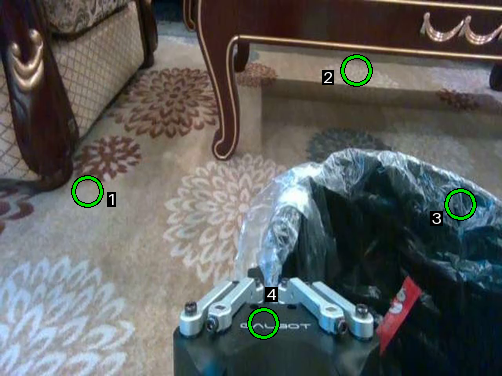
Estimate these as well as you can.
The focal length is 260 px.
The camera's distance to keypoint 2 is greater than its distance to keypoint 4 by 140.1 centimetres.
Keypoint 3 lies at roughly 21.8 centimetres from the camera.
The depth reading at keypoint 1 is 74.6 centimetres.
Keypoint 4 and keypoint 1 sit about 79.6 centimetres from each other.
